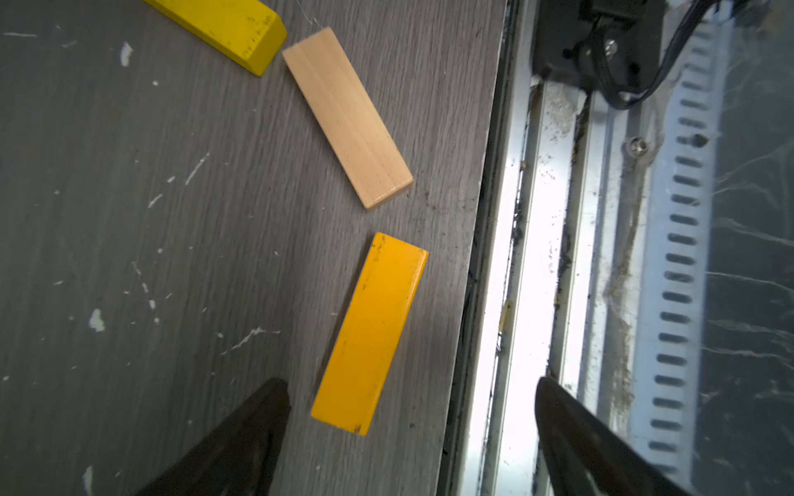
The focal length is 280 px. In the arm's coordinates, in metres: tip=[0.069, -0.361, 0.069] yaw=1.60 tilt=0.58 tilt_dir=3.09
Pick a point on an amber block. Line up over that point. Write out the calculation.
Amber block: at (370, 335)
Spot straight below the gripper: (398, 348)
Gap right in the picture: about -0.015 m
Gap up in the picture: about 0.010 m
Picture right, in the arm's axes = (cos(yaw), sin(yaw)) = (cos(1.60), sin(1.60)) = (-0.029, 1.000)
Picture up, in the arm's axes = (-sin(yaw), cos(yaw)) = (-1.000, -0.029)
Move = gap right * picture right + gap up * picture up = -0.015 * (-0.029, 1.000) + 0.010 * (-1.000, -0.029) = (-0.010, -0.015) m
New position = tip + move = (0.069, -0.361) + (-0.010, -0.015) = (0.059, -0.376) m
Length of the move = sqrt((-0.010)^2 + (-0.015)^2) = 0.018 m
Lined up before the move (within 0.02 m)? 0.018 < 0.02, so yes
